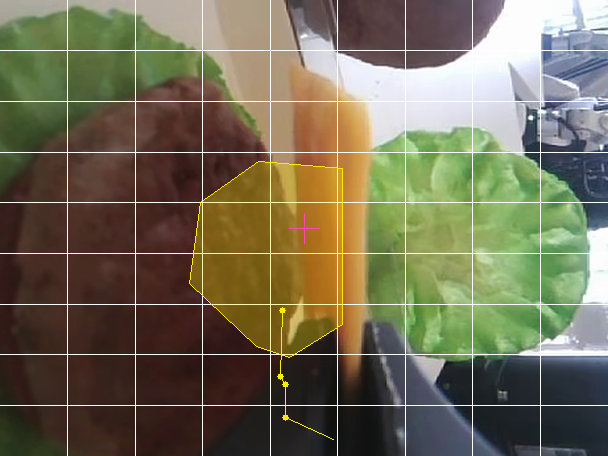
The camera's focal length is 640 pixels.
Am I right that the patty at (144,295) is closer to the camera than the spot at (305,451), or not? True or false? False.
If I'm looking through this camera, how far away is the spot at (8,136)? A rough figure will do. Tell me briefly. Somewhere near 13cm.
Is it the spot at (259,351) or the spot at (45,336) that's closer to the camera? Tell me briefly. Closer: the spot at (45,336)
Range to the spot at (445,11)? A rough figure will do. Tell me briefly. About 25cm.
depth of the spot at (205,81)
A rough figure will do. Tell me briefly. That's 15cm.
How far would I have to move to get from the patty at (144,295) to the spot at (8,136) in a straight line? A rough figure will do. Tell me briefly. Estimated: 4cm.
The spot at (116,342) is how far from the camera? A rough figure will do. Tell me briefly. The spot at (116,342) sits about 12cm away.
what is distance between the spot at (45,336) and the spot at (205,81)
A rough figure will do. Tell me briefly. Looks like 7cm.
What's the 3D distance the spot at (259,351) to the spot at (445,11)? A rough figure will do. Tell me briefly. Roughly 16cm.
